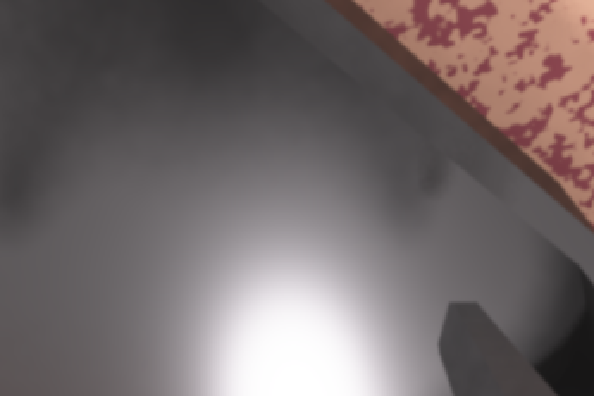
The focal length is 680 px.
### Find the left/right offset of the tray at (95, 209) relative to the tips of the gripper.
In the left-right direction, the tray is displaced from the claw by 2 cm left.

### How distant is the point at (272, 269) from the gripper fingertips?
Straight-line range from the fingertips to the point at (272, 269): 2 cm.

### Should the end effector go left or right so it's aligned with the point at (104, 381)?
The side of the gripper that the point at (104, 381) is on is the left.

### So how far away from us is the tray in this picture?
From the look of it, the tray is 12 cm from the camera.

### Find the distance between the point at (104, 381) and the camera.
From where the picture was taken, the point at (104, 381) is about 14 cm away.

